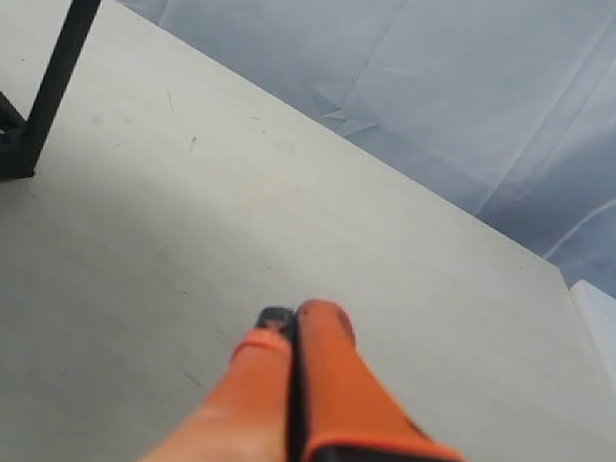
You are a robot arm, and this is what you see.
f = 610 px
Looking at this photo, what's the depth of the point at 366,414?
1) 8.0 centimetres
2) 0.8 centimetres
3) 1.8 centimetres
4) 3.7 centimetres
1
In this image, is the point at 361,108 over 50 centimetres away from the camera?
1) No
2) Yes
2
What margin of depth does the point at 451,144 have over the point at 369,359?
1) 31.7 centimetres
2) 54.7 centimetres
1
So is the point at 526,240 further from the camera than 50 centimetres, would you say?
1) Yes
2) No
1
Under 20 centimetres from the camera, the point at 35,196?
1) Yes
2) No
2
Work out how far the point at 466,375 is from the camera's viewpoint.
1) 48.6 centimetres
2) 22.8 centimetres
1
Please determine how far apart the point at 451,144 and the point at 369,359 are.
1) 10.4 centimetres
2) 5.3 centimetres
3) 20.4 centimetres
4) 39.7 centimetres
4
